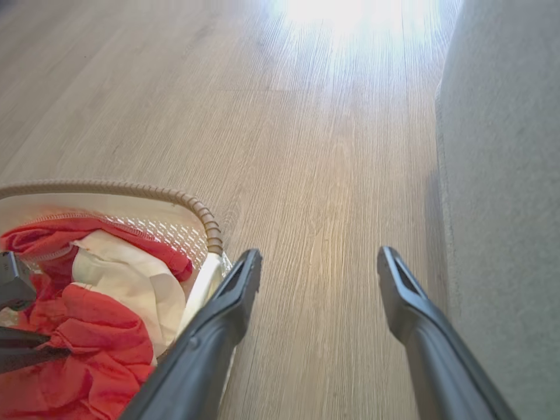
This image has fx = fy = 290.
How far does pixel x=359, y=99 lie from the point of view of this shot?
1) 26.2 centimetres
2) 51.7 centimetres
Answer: 2)
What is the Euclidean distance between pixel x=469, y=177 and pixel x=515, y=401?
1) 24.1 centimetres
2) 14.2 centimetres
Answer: 2)
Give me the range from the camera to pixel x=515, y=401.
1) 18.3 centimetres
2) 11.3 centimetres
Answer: 2)
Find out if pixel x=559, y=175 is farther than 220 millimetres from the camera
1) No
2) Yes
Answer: 1)
